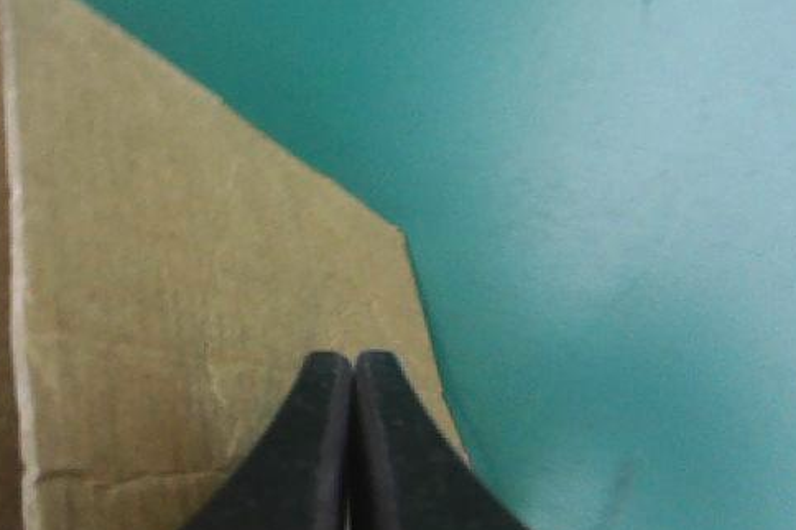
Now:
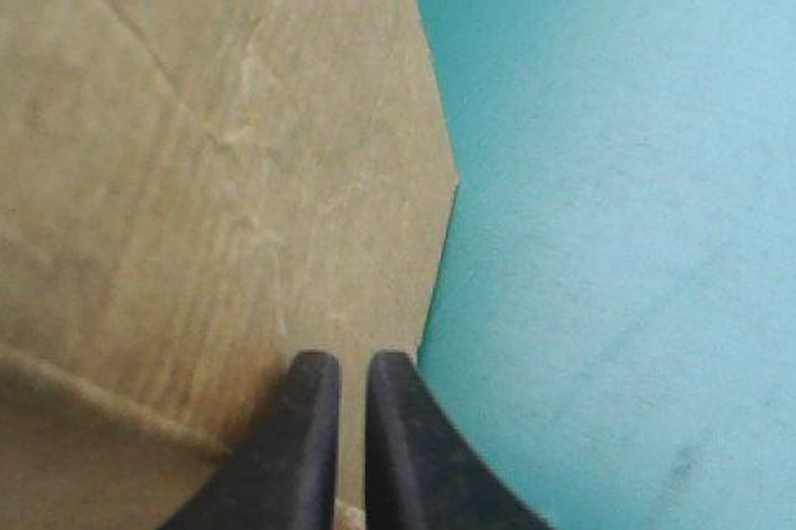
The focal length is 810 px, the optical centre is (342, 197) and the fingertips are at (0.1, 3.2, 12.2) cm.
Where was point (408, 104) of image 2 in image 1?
[336, 239]
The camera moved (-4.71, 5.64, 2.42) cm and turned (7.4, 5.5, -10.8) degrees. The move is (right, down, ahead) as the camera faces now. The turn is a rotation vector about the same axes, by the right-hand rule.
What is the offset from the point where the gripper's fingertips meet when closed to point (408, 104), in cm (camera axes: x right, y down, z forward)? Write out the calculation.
Same point in image 1: (336, 239)
Lens distortion: small
Without the rotation = (336, 239) rotated by (-7.4, -5.5, 10.8) degrees = (240, 336)
Shift in y = 336 − 104 = 232 px
Pixels from centre = 336 − 197 = 139 px
Depth = (focal length × move down − pixels from centre × move ahead) ÷ shift = (810 × 5.64 − 139 × 2.42) ÷ 232 = (4568.4 − 336.38) ÷ 232 = 4232.02 ÷ 232 = 18.2 cm
Right of the camera = (x − centre x) × depth ÷ focal length = (408 − 342) × 18.2 ÷ 810 = 1.5 cm
Down from the camera = (y − centre y) × depth ÷ focal length = (104 − 197) × 18.2 ÷ 810 = -2.1 cm
From the fingertips = (right, down, depth) − fingertips = (1.5, -2.1, 18.2) − (0.1, 3.2, 12.2) = (1.4, -5.3, 6.0) cm
Between the fingers? no
